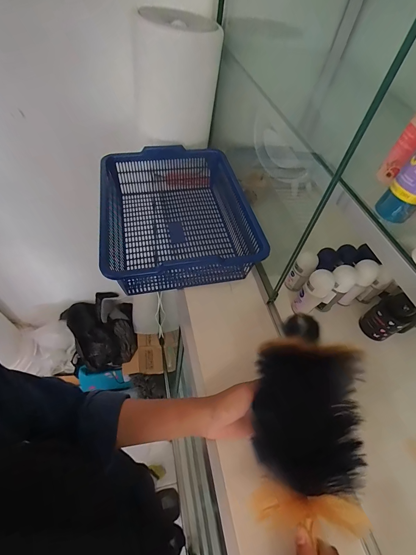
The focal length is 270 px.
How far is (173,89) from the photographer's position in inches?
27.07

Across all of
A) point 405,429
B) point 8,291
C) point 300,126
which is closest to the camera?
point 405,429

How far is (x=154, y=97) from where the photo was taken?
27.41 inches

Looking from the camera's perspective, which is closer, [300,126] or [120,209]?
[120,209]

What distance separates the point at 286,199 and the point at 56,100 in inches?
22.77

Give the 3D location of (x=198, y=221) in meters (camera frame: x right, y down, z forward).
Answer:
(-0.020, -0.125, 0.611)

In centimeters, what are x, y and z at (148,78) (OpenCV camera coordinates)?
(-13.9, -46.6, 63.5)

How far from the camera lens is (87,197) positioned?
1143mm

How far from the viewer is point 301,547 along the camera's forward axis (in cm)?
26.3

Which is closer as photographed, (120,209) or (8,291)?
(120,209)

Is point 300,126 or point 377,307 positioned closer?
point 377,307

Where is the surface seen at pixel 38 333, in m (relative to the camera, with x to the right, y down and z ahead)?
(-0.757, 0.248, 1.212)

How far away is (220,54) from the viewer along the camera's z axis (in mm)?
622

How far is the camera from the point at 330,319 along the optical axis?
1.745 feet

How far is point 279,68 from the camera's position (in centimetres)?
66.4

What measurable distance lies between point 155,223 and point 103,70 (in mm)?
302

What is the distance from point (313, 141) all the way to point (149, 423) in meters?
0.88

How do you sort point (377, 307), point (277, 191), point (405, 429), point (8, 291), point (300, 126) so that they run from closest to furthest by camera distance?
point (405, 429)
point (377, 307)
point (277, 191)
point (300, 126)
point (8, 291)

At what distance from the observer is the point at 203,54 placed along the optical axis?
604 mm

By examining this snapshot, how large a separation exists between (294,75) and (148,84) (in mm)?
373

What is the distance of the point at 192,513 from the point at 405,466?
0.73 m

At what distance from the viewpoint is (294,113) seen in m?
0.77

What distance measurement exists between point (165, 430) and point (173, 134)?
2.741ft
